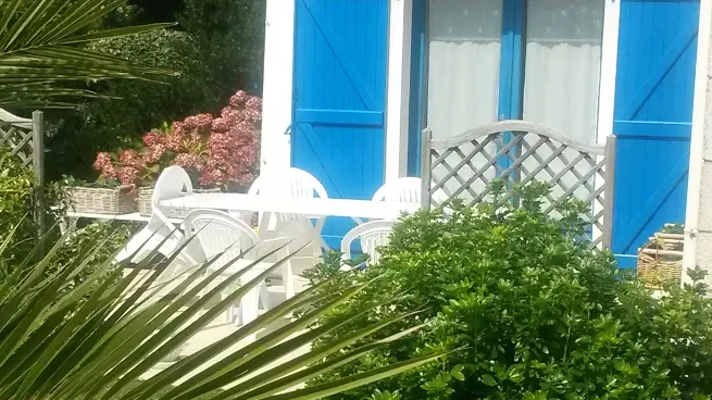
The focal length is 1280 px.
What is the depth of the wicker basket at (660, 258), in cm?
707.8
